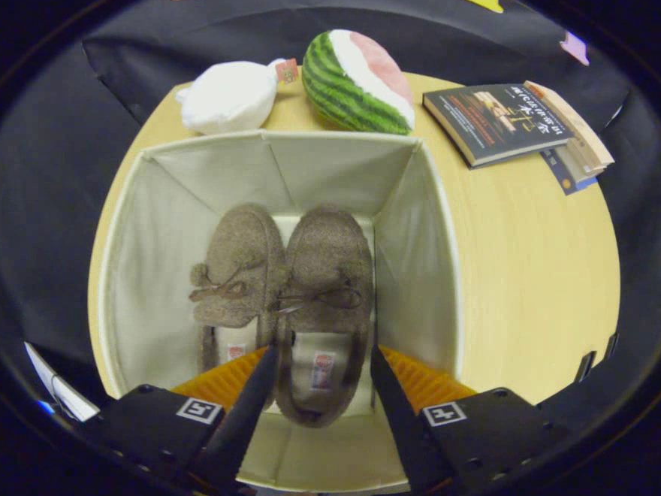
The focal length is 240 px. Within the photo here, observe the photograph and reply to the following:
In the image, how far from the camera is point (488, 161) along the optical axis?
11.47 inches

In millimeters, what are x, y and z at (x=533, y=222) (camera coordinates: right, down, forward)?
(337, -47, 292)

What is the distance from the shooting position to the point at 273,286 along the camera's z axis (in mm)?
188

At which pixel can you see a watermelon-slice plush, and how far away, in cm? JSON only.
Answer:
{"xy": [356, 77], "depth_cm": 21.6}

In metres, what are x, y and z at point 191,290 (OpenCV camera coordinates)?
(-0.122, 0.043, 0.184)

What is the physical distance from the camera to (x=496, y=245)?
0.918 feet

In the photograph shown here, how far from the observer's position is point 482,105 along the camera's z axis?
28.1cm

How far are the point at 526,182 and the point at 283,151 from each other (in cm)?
42.9

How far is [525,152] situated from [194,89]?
1.784 feet

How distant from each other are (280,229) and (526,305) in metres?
0.357

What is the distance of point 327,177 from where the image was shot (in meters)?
0.175

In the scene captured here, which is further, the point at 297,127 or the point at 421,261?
the point at 297,127

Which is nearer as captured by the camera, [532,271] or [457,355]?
[457,355]

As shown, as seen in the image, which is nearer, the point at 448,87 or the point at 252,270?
the point at 252,270

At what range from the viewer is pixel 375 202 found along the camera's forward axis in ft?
0.716

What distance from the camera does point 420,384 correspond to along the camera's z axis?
0.089m

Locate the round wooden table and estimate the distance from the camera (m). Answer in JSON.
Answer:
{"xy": [521, 257], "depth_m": 0.275}

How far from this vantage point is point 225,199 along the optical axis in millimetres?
209

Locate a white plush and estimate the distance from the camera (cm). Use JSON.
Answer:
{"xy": [229, 95], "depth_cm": 23.7}

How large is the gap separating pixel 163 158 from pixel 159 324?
0.137 m

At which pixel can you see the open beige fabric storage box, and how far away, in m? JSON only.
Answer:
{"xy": [439, 219], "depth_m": 0.114}
